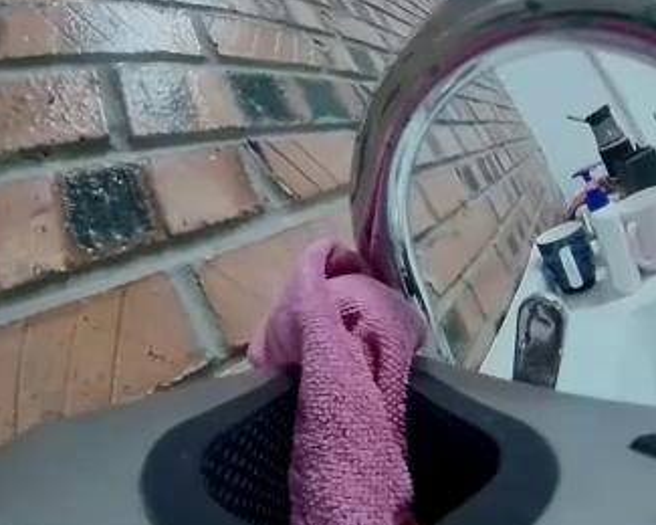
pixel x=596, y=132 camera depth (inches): 22.8
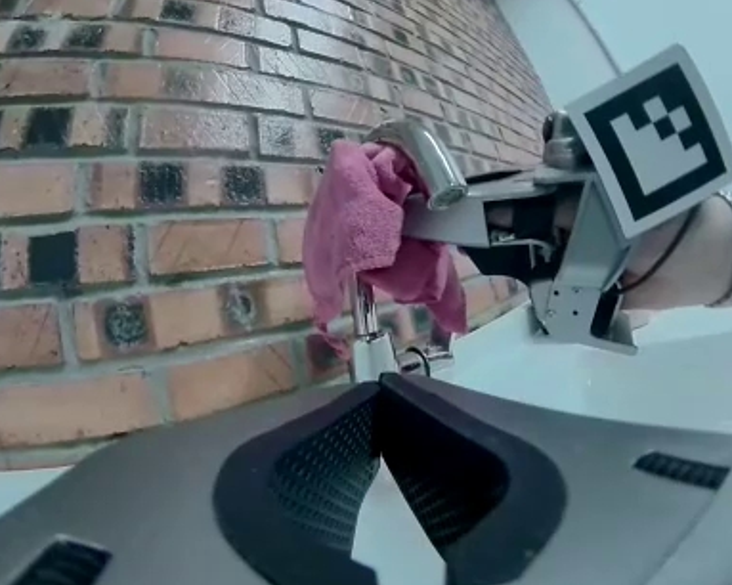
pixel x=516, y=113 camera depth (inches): 29.2
